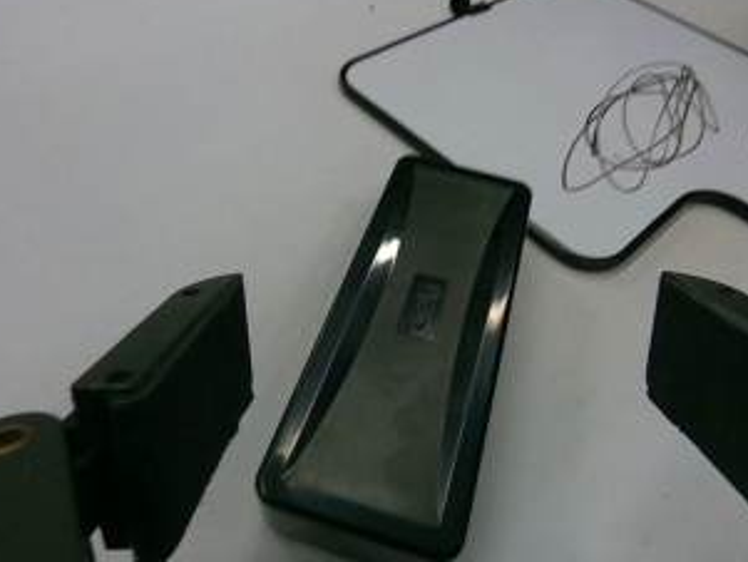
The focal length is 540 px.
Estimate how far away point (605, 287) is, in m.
0.200
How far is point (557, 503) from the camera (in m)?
0.150
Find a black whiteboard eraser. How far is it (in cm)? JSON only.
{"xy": [374, 458], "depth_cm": 12.9}
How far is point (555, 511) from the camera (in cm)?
14.9
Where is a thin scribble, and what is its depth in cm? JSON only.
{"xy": [657, 98], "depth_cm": 27.2}
